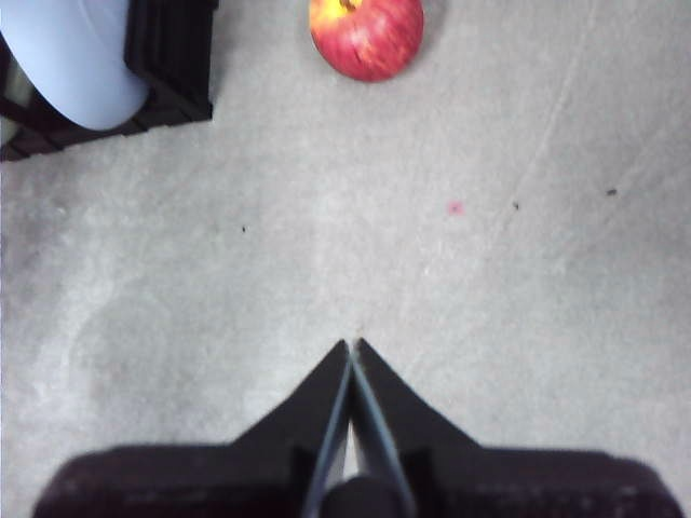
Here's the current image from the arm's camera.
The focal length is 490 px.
### Depth to the surface at [639, 446], please. Use meters. A rough figure will do.
0.26 metres.

### In terms of distance to the camera, which is greater: the surface at [621, 256] or the surface at [167, 96]?
That's the surface at [167, 96].

### How far does the camera sit from the surface at [161, 288]? Use meters. A rough figure will do.
About 0.39 metres from the camera.

### Distance of the surface at [639, 446] relative to the surface at [395, 268]? Use meters. A rough figure will do.
About 0.17 metres, straight-line.

### Give me the range from the camera to the surface at [397, 105]. Use meters. A rough figure will do.
Its depth is about 0.35 metres.

### How far into the scene is the surface at [395, 268], counting from the camera? Use meters. A rough figure will do.
The surface at [395, 268] sits about 0.33 metres away.

